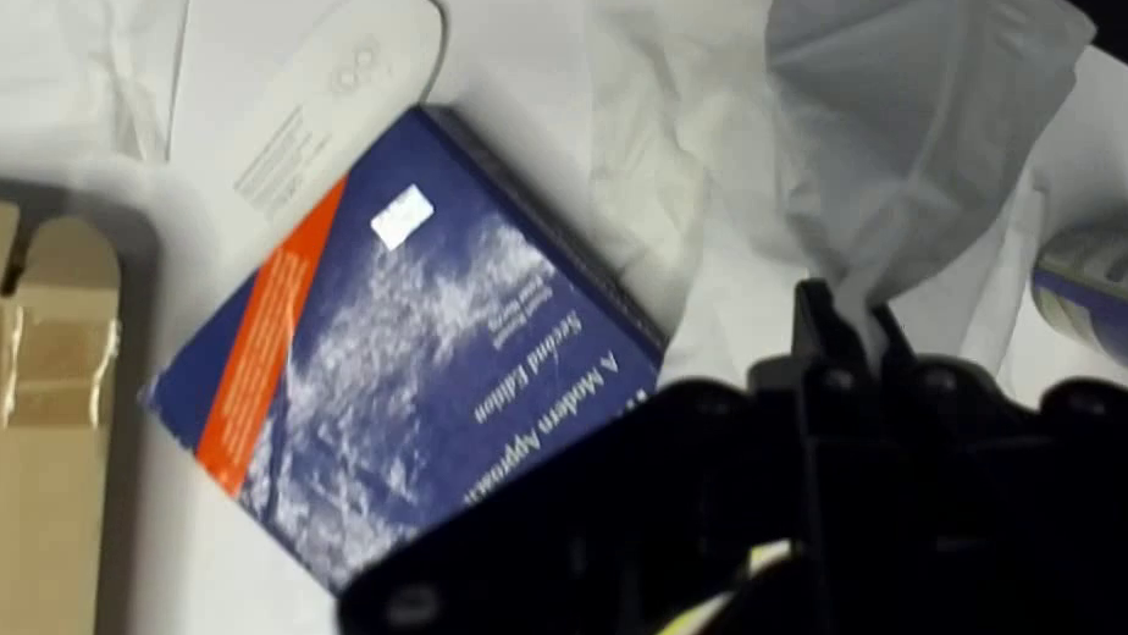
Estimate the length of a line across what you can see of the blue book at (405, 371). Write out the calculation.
Physical size ~ 18.3 cm
Edges: (256, 517), (556, 225)
Size in the image = sqrt((556 - 256)**2 + (517 - 225)**2) = 419 px
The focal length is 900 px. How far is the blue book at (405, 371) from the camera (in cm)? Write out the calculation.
Depth = focal length * physical size / size in the image = 900 * 18.3 / 419 = 39.3 cm
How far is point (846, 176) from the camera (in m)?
0.16
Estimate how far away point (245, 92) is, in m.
0.43
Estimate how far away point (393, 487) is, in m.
0.39
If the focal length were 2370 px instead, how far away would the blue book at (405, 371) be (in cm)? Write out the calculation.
Depth = focal length * physical size / size in the image = 2370 * 18.3 / 419 = 103.5 cm
